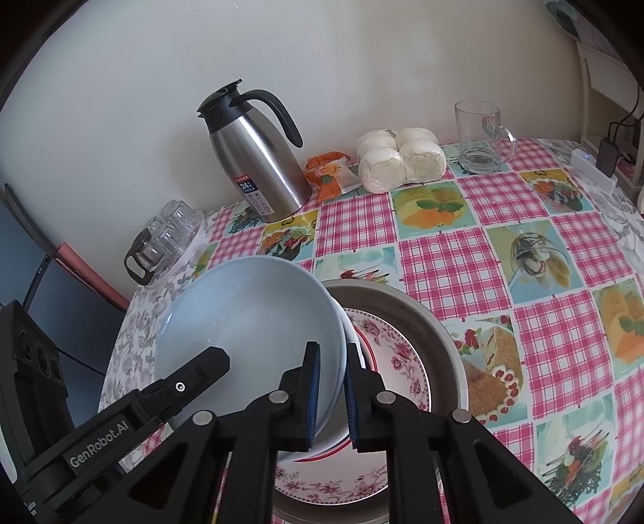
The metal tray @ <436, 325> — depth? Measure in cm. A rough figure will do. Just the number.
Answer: 18
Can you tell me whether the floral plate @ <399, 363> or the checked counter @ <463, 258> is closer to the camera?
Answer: floral plate
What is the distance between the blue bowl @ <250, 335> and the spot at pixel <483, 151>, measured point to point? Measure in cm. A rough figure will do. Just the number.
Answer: 43
